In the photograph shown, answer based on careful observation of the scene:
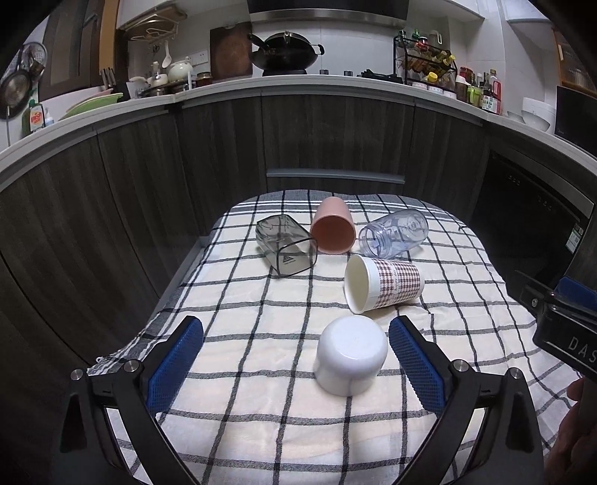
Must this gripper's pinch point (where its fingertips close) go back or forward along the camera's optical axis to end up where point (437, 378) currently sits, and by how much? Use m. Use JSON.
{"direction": "back", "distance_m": 0.072}

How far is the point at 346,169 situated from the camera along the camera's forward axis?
880mm

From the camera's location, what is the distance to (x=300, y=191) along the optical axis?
0.59 metres

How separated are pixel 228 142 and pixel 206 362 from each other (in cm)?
86.3

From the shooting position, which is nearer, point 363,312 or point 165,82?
point 363,312

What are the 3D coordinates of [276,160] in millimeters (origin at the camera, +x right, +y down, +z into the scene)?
(-80, -379, 881)

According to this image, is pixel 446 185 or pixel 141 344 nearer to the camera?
pixel 141 344

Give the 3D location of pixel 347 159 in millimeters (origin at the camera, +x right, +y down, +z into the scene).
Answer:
(206, -378, 854)

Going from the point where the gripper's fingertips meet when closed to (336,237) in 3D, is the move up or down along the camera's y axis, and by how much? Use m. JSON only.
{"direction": "up", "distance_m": 0.060}

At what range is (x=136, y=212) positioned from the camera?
2.070ft

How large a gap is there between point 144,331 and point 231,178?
82.8 cm

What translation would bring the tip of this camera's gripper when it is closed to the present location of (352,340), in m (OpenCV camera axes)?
(0.048, 0.039, 0.051)

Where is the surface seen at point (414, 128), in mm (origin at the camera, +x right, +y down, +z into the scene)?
(474, -499, 727)

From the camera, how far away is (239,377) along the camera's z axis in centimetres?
21.3

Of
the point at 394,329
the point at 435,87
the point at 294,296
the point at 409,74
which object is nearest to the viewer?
the point at 394,329

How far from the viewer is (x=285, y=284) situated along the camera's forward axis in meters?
0.33

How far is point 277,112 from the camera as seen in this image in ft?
2.47

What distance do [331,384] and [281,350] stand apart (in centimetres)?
7.5

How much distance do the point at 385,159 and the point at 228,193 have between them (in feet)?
2.31

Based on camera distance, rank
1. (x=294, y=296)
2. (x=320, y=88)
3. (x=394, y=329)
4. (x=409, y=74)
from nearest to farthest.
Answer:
(x=394, y=329), (x=294, y=296), (x=320, y=88), (x=409, y=74)

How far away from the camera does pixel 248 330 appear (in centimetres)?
26.3

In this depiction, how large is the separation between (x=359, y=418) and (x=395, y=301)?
14.8 cm

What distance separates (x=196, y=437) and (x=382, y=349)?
0.642 ft

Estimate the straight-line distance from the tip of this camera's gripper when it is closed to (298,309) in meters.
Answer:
0.16

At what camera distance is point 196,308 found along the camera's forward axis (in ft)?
0.94

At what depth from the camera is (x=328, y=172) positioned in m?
0.89

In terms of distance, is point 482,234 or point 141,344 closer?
point 141,344
